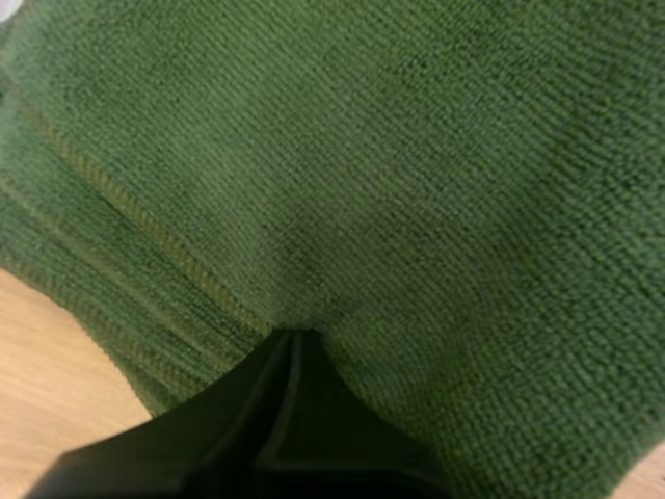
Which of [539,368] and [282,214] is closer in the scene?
[539,368]

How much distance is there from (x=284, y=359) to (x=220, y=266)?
0.035m

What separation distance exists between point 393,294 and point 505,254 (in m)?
0.029

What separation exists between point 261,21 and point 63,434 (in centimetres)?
14.1

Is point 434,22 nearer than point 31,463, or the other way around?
point 434,22

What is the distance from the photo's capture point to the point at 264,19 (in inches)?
4.40

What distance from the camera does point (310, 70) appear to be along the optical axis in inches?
4.31

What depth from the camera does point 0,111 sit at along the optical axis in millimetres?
132

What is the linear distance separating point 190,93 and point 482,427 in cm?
11.8

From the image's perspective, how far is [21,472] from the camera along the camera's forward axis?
12.8 cm

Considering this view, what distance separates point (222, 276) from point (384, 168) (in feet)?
0.180

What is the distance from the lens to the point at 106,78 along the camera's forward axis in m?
0.123

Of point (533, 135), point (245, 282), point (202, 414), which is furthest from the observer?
point (245, 282)

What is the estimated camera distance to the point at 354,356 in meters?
0.107

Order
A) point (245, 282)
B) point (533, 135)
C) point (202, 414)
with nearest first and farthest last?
1. point (202, 414)
2. point (533, 135)
3. point (245, 282)

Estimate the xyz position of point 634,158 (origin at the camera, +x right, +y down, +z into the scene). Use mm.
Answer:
(63, -19, 86)

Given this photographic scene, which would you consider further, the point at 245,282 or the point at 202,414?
the point at 245,282

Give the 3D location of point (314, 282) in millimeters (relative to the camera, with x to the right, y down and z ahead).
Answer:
(-7, 9, 111)

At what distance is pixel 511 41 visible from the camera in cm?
9.8

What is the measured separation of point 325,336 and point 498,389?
4.5 centimetres

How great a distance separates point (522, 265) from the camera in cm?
9.2

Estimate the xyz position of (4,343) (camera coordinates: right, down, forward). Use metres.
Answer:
(-0.111, 0.032, 0.133)

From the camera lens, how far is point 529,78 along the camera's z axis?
0.096 metres
